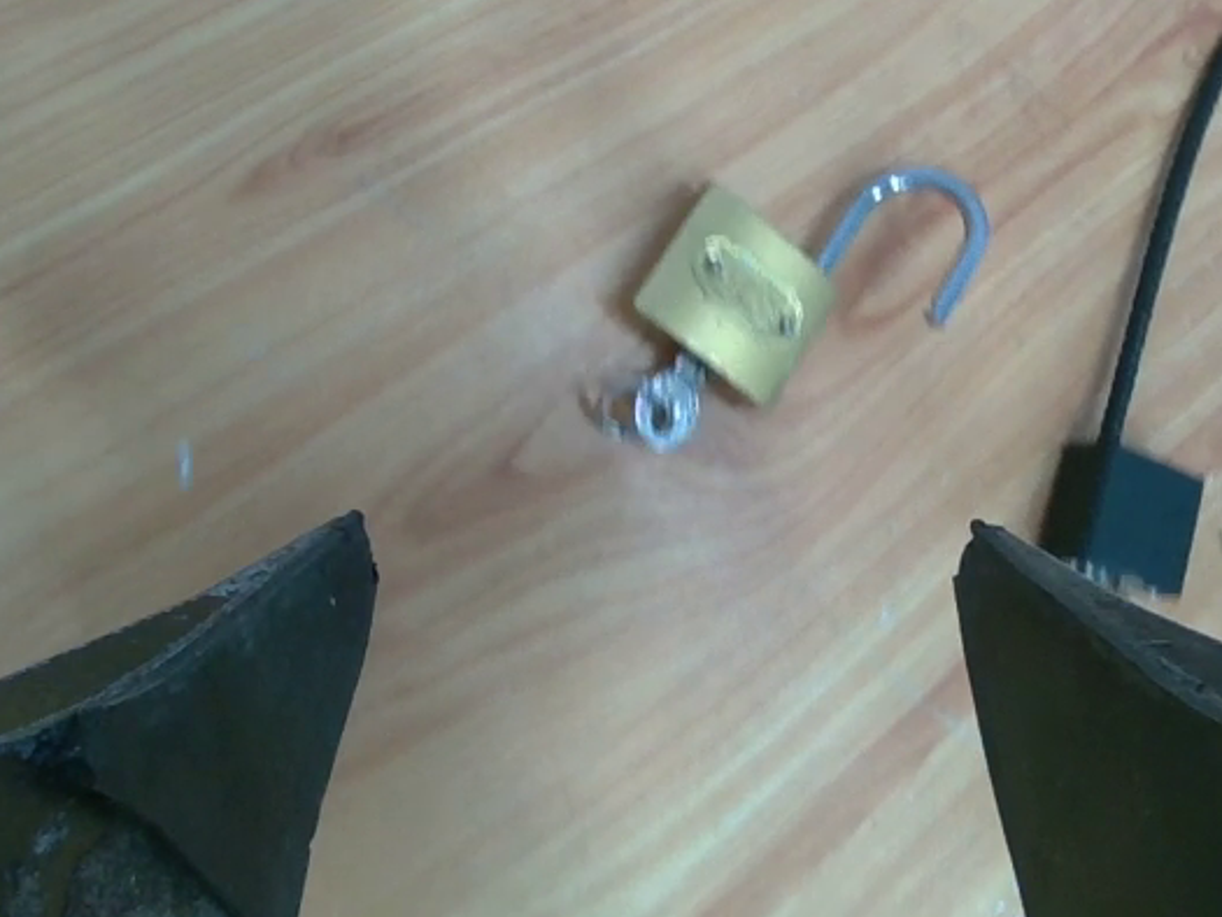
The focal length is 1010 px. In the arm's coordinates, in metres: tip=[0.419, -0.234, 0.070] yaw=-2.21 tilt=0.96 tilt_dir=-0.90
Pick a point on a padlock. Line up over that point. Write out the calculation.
Padlock: at (736, 294)
Where the gripper would land: (569, 517)
Gap right in the image ≈ 0.030 m
Gap up in the image ≈ 0.045 m
Image right, in the arm's axes = (cos(yaw), sin(yaw)) = (cos(-2.21), sin(-2.21)) = (-0.597, -0.803)
Image up, in the arm's axes = (-sin(yaw), cos(yaw)) = (0.803, -0.597)
Move = gap right × image right + gap up × image up = 0.030 × (-0.597, -0.803) + 0.045 × (0.803, -0.597) = (0.018, -0.051) m
Goal = tip + move = (0.419, -0.234) + (0.018, -0.051) = (0.437, -0.285) m
Length of the move = √(0.018² + (-0.051)²) = 0.054 m
Lined up already (within 0.02 m)? 0.054 ≥ 0.02, so no
